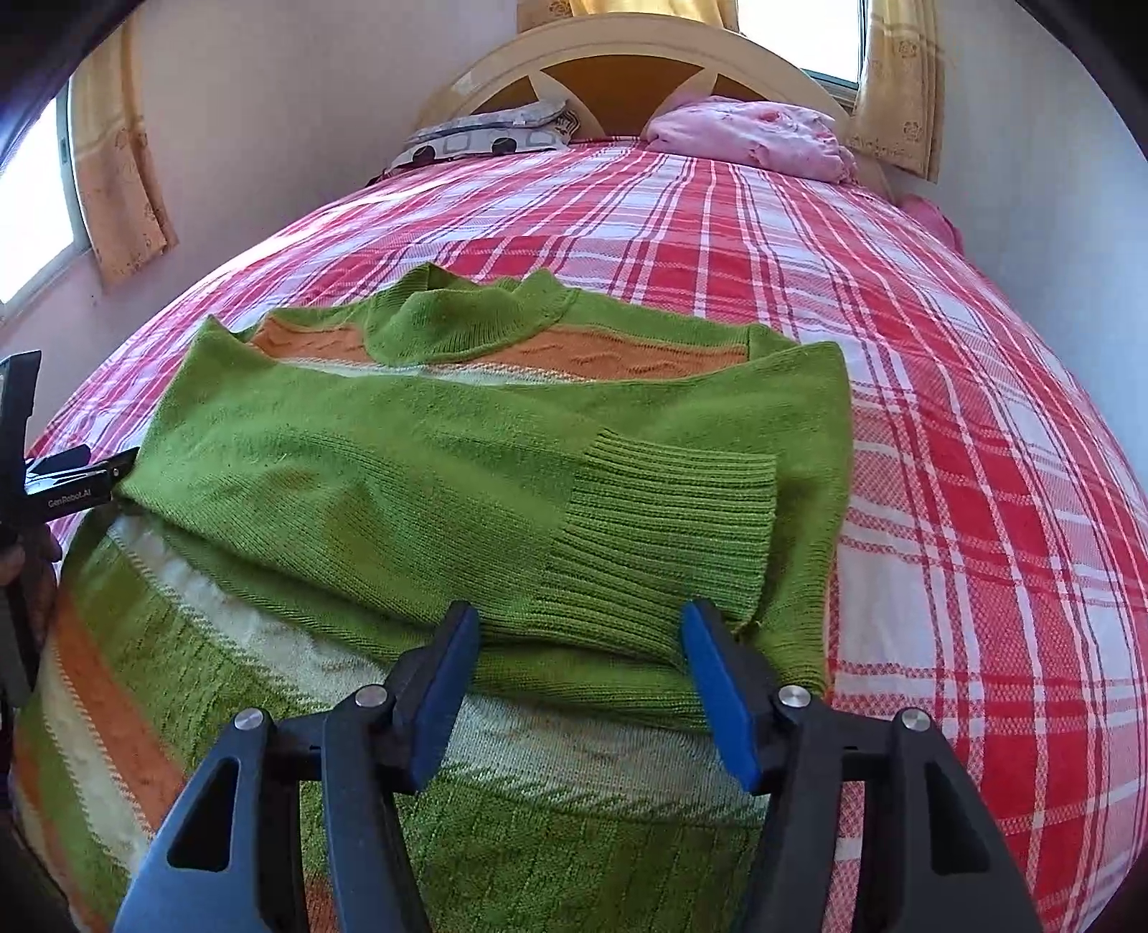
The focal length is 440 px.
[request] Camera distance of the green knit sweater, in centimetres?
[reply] 12.6
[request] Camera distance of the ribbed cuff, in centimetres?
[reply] 11.8
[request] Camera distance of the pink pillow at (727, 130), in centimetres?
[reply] 79.5
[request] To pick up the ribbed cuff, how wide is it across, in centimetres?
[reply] 5.6
